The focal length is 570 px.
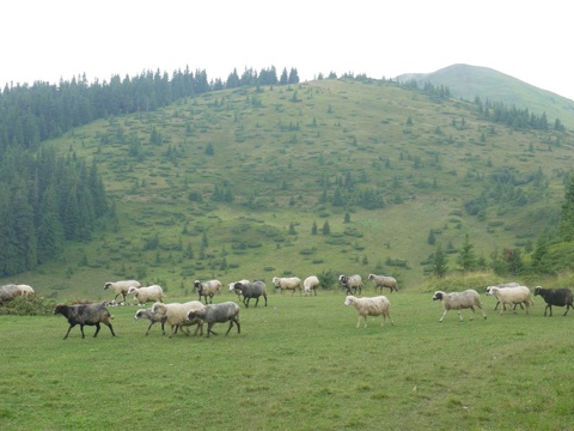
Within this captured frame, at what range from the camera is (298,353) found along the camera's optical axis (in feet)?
75.5

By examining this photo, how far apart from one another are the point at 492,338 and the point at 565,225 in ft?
174

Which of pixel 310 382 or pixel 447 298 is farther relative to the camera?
pixel 447 298

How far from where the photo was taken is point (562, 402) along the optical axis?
16.1 meters

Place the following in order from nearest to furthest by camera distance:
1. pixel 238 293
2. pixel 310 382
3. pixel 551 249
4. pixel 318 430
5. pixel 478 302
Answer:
pixel 318 430 < pixel 310 382 < pixel 478 302 < pixel 238 293 < pixel 551 249

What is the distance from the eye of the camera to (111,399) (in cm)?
1653

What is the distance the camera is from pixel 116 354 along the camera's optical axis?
2241cm

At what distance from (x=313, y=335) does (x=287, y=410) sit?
11559mm

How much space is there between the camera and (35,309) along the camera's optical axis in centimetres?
3726

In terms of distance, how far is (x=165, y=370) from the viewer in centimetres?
1976

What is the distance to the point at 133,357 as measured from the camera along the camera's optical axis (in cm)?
2195

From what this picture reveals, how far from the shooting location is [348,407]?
16.2 meters

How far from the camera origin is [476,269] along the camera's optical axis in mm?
61014

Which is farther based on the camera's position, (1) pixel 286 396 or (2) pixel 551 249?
(2) pixel 551 249

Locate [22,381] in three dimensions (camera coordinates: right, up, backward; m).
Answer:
(-8.43, -5.27, -17.78)

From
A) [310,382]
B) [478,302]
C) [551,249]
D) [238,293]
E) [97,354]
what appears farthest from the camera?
[551,249]

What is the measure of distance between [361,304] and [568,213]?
51326 millimetres

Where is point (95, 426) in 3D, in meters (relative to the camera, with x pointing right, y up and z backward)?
(-4.94, -5.43, -14.45)

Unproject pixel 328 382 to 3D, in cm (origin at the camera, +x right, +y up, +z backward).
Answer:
(134, -544, -1858)

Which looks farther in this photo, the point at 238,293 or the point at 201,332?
the point at 238,293

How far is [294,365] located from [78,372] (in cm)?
755

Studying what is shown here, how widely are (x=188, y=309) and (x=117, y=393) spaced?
10812mm

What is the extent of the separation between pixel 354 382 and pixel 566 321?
53.4 feet
